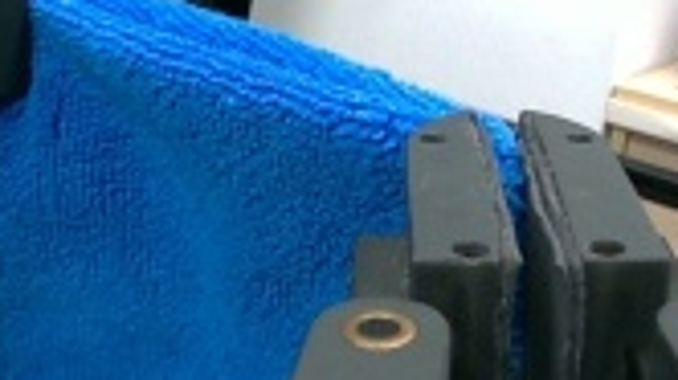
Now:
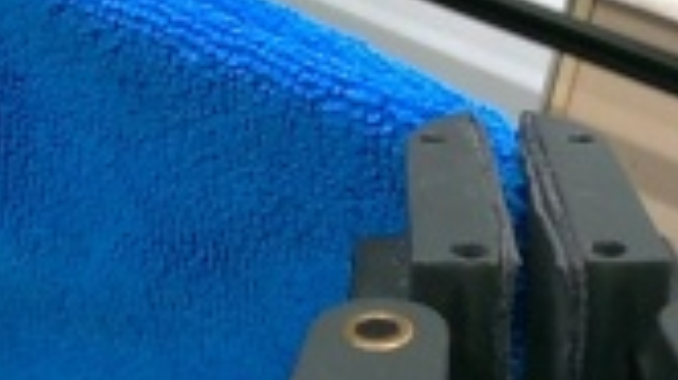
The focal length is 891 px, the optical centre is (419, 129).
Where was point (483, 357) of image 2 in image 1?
on the gripper
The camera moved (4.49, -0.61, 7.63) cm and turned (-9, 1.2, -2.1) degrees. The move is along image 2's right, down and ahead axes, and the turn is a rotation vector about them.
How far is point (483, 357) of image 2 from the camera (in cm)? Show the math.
Match in image 1: it moves with the camera, so can't triangulate
Depth ≈ 7.6 cm
